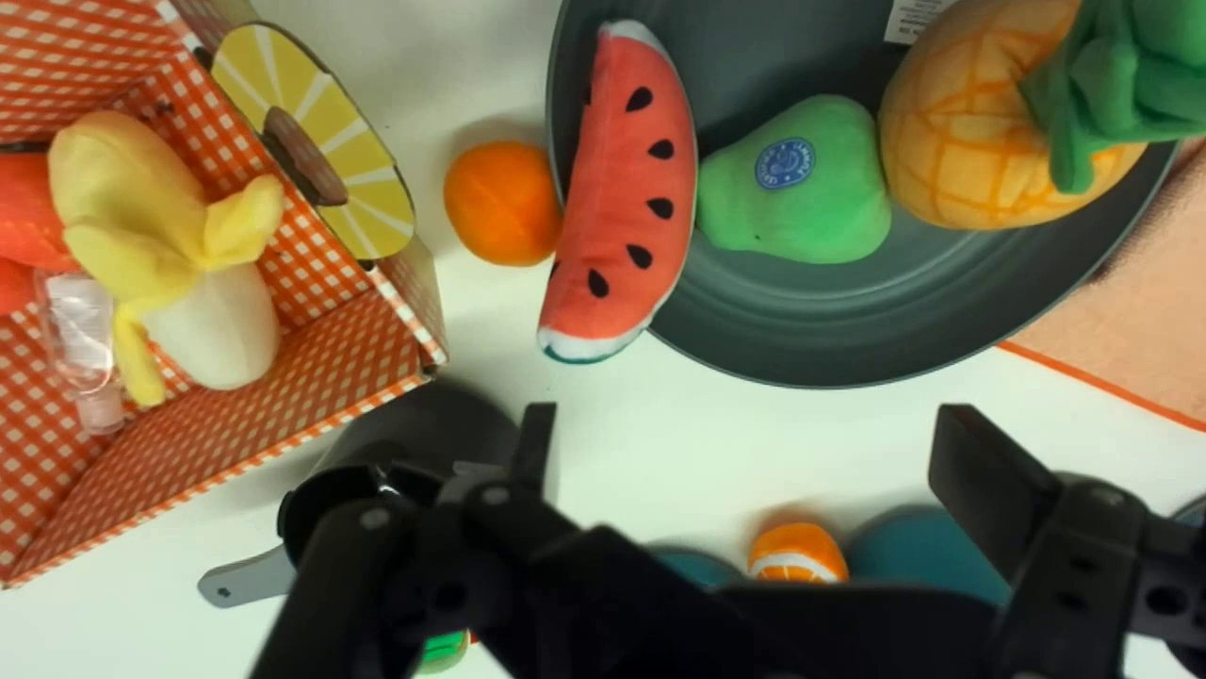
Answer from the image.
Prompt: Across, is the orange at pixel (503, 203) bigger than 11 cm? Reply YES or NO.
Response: NO

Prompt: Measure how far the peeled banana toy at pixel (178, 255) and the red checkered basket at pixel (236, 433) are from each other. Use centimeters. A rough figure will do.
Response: Somewhere around 8 cm.

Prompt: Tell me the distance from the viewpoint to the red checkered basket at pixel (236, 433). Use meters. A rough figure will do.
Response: I'd estimate 0.31 m.

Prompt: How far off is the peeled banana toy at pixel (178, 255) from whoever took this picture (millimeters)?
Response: 292 mm from the camera.

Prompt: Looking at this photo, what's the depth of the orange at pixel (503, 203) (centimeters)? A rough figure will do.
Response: Estimated at 29 cm.

